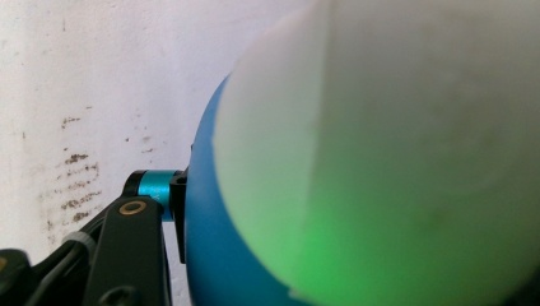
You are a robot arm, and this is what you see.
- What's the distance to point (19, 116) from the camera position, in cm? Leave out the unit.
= 22.0
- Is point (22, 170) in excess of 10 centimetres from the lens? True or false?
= true
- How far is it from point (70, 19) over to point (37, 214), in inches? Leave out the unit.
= 6.9
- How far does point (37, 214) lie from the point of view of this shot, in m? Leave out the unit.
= 0.199
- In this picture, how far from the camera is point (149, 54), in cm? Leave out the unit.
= 24.4
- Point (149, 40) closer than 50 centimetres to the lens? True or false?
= true
